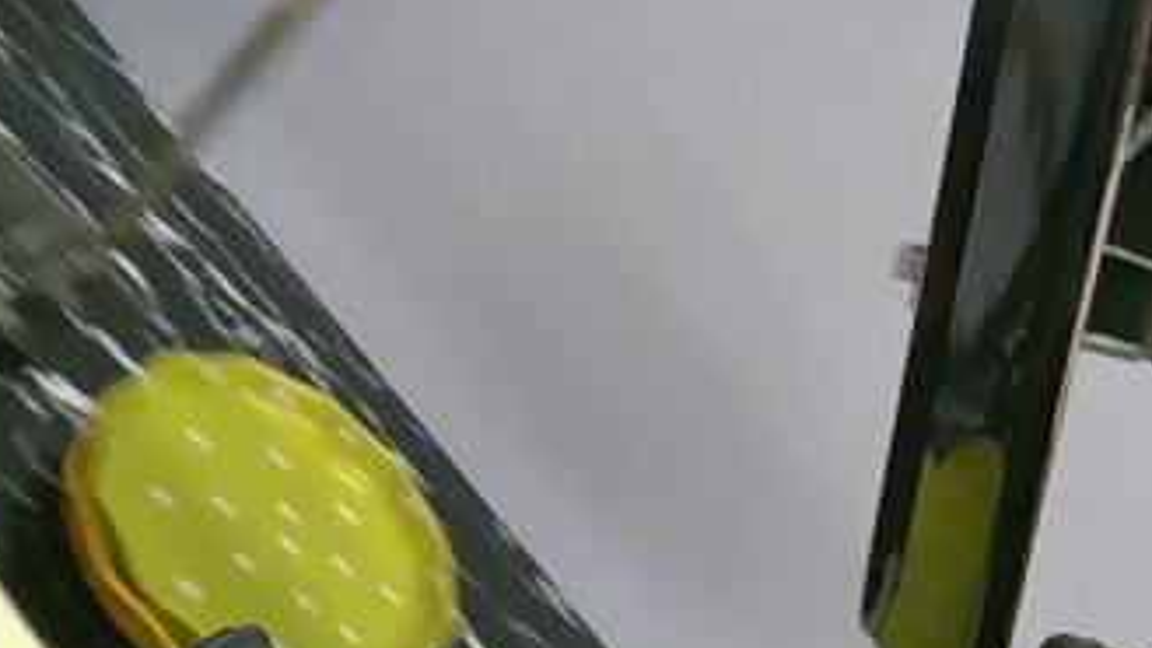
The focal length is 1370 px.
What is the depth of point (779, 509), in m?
0.87
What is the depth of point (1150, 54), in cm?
33.1
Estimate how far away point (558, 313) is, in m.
0.88
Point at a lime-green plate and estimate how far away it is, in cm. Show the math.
Position in the image: (250, 502)
Opposite edges: (96, 425), (457, 624)
Size in the image = √((457 - 96)² + (624 - 425)²) = 412 px
Actual size ≈ 19.7 cm
Depth = focal length × actual size / size in the image = 1370 × 19.7 / 412 = 65.5 cm
